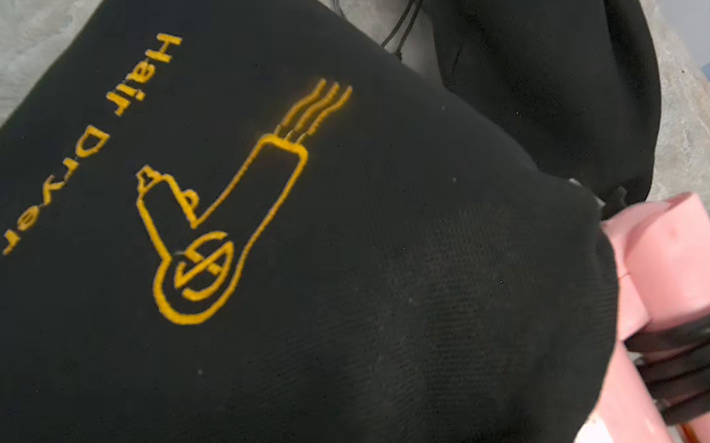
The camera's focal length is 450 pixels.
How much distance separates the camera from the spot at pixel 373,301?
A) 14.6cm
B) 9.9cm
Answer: B
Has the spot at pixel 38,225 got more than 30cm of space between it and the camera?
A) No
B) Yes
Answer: A
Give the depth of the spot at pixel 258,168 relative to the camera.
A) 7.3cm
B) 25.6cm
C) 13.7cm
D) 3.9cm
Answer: C
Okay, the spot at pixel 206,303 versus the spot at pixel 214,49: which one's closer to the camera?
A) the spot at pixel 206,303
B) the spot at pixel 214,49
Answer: A
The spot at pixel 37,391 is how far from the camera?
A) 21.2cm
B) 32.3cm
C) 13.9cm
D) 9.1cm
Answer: C
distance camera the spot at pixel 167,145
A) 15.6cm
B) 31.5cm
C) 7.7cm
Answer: A
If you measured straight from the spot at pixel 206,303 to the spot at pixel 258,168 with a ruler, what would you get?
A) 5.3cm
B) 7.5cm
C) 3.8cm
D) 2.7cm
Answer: C
